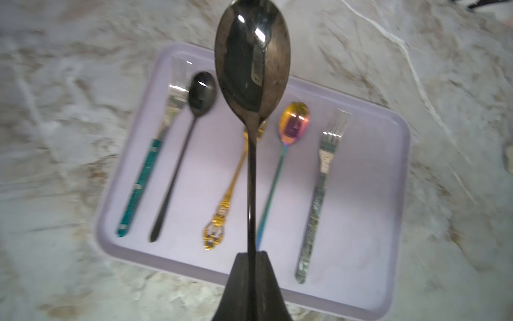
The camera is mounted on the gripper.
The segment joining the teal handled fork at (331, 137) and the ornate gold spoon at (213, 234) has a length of 20.7 centimeters.
